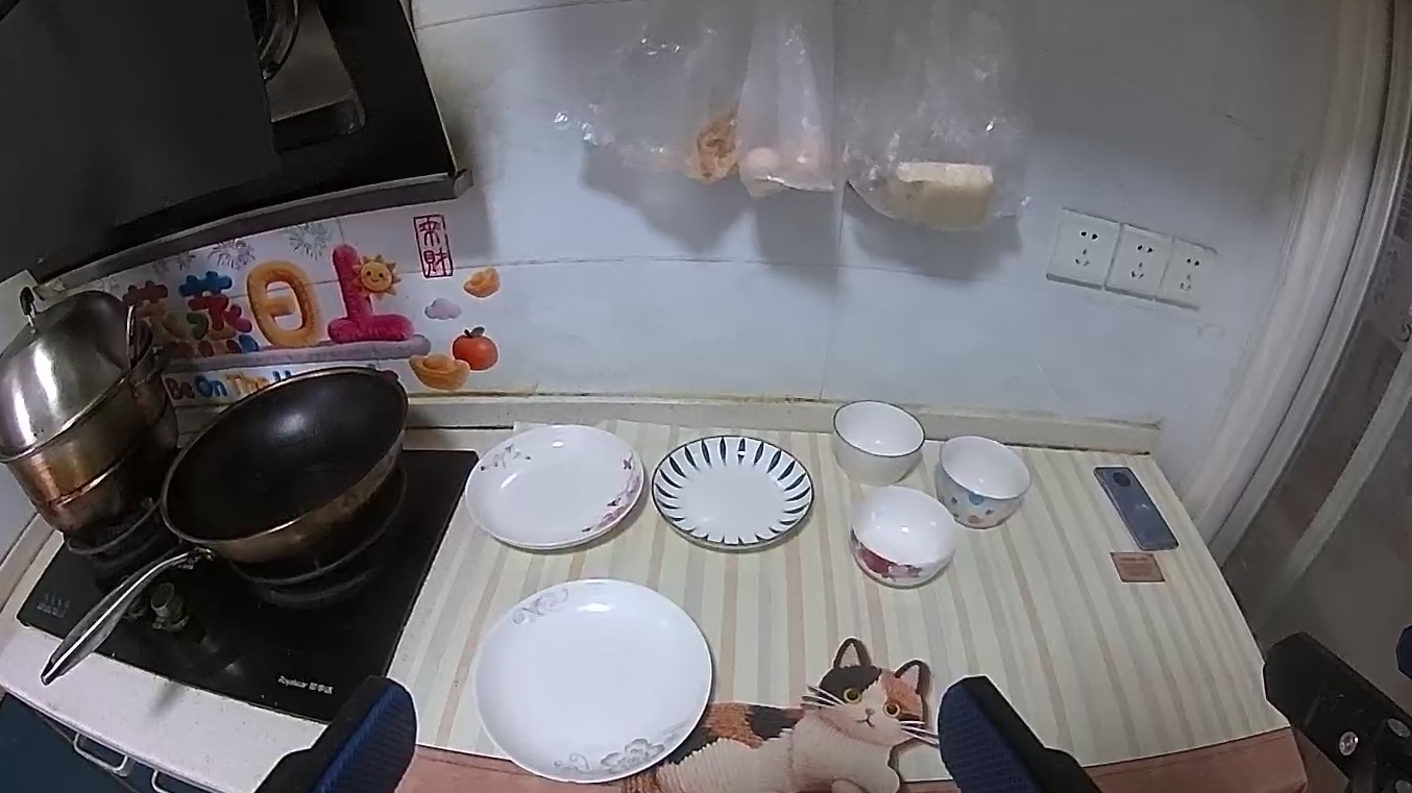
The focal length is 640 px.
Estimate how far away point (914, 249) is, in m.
0.650
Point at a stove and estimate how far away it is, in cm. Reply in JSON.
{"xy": [253, 618], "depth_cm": 59.3}
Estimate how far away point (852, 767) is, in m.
0.490
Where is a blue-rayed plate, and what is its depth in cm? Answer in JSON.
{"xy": [730, 491], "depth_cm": 74.4}
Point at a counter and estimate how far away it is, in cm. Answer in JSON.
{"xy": [1085, 653], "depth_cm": 55.4}
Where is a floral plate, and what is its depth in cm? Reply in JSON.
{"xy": [555, 482], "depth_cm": 75.9}
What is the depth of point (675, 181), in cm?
62.2
